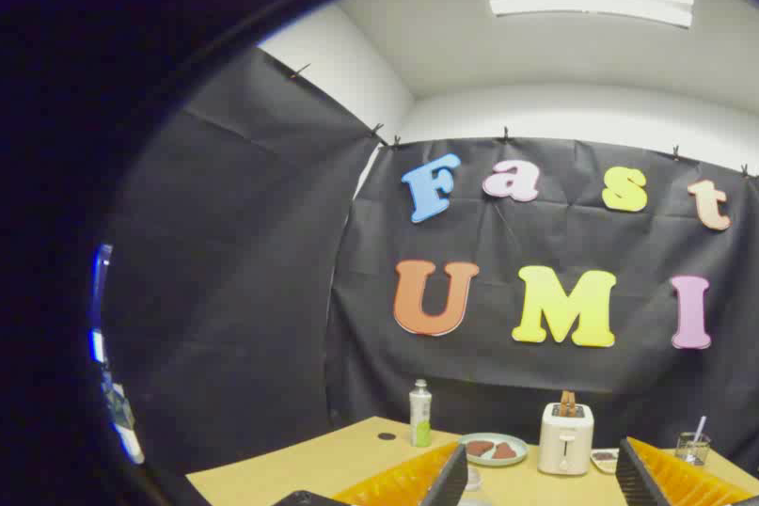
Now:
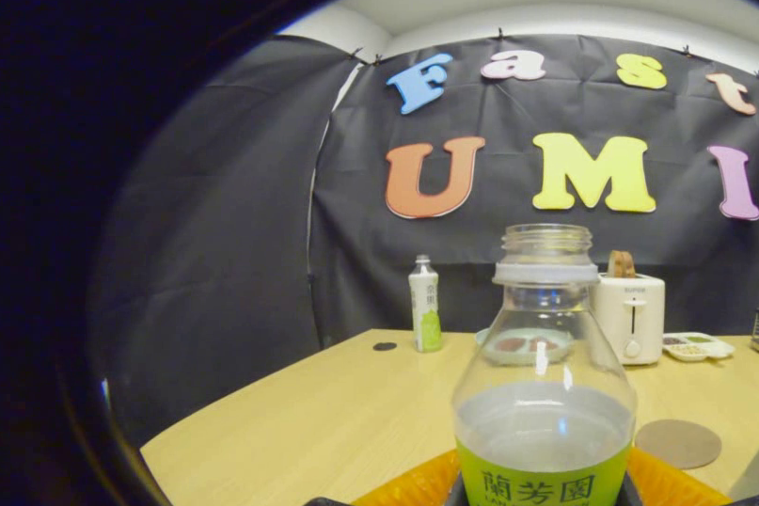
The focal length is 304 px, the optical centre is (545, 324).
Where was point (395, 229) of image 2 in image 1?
[400, 339]
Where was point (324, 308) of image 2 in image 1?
[335, 392]
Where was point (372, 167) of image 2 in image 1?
[384, 274]
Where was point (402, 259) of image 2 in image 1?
[404, 367]
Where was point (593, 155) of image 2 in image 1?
[567, 291]
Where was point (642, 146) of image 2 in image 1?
[611, 280]
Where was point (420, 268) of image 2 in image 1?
[419, 390]
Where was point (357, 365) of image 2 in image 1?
[364, 449]
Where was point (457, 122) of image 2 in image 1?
[458, 243]
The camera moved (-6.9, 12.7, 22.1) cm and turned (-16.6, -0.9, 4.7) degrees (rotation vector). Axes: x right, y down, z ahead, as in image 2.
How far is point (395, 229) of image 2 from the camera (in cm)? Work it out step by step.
In image 1: (400, 339)
Lens distortion: too large to triangulate
Estimated depth ≈ 74.9 cm
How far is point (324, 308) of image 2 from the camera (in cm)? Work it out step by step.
In image 1: (335, 392)
Lens distortion: too large to triangulate
Estimated depth ≈ 75.9 cm
